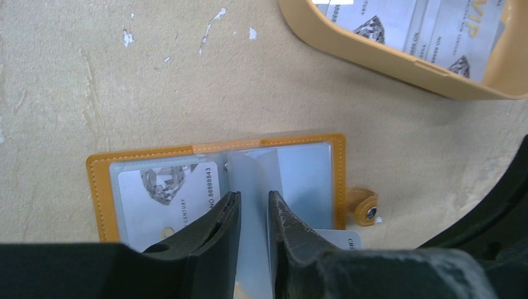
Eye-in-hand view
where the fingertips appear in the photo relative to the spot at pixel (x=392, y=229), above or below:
Above.
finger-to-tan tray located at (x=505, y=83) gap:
19.9 cm.
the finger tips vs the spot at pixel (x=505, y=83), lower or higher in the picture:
Lower.
